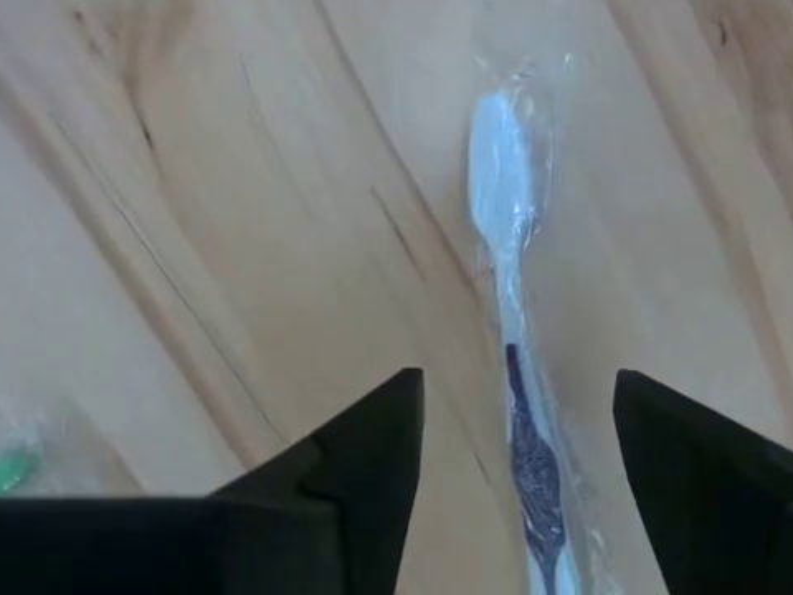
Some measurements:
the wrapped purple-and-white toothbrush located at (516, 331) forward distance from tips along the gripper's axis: 2.6 centimetres.
